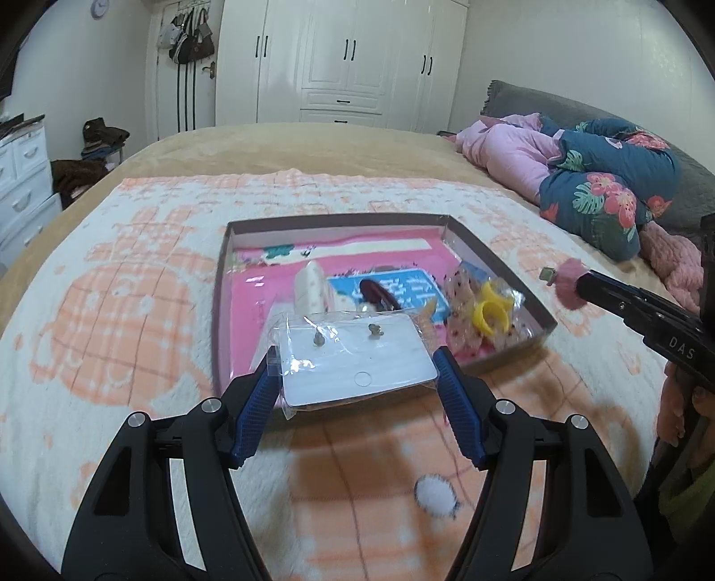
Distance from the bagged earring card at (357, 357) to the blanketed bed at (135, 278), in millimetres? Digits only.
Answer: 282
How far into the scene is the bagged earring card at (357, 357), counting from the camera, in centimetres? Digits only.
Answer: 11.1
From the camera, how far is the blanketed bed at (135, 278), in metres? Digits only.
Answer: 0.236
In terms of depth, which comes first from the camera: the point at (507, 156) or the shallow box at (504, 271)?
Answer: shallow box at (504, 271)
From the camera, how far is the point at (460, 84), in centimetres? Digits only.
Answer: 216.3
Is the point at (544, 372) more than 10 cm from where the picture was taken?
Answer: yes
